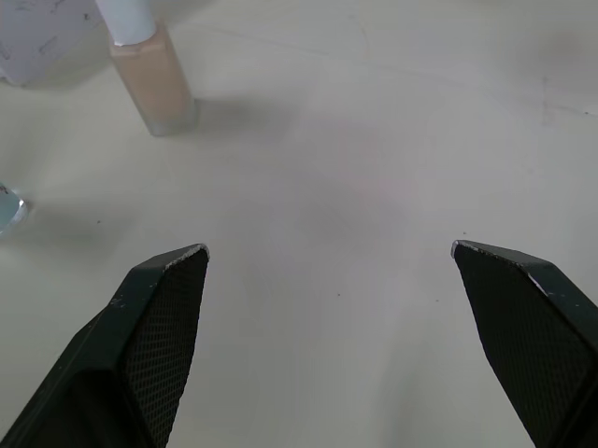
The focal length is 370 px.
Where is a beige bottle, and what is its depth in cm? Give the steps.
Location: (142, 50)
Edges: (120, 73), (175, 52)
Span in the image = √((175 - 120)² + (73 - 52)²) = 59 px
Real span ≈ 3.4 cm
Distance = focal length · real span / span in the image = 370 · 3.4 / 59 = 21.3 cm
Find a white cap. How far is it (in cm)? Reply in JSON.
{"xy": [129, 19], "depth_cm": 19.1}
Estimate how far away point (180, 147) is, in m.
0.239
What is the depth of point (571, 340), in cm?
5.9
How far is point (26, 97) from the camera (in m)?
0.276
